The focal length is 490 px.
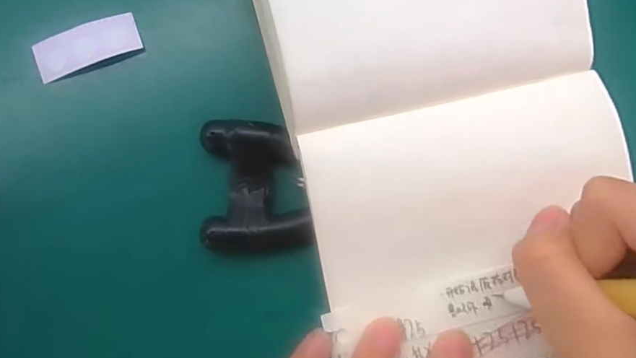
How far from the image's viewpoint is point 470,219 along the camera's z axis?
0.200m

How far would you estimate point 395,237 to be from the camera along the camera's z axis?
195 mm

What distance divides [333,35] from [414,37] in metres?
0.031

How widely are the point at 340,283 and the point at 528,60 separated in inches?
4.38

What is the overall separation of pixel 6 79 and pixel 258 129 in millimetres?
110

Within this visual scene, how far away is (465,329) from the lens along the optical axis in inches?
7.85

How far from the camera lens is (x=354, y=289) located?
0.639 ft

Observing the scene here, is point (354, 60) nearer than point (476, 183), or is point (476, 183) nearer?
point (354, 60)

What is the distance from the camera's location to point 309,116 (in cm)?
17.4

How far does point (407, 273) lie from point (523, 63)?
9.2 centimetres

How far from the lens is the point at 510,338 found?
201 millimetres

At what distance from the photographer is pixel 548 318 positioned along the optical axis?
0.548 feet

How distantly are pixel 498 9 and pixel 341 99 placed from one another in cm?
7.1

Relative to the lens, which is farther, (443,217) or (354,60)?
(443,217)

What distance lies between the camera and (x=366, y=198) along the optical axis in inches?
7.48

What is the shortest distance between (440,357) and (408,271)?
0.030m

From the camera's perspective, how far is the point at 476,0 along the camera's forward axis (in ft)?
0.610

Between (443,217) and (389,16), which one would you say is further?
(443,217)

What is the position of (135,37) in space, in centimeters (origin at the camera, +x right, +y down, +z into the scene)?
(-7.8, -6.1, 19.7)

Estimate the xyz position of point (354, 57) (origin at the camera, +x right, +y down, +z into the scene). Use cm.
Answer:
(1.3, -4.4, 17.5)

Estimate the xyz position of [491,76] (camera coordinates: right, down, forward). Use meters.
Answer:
(0.064, -0.040, 0.191)
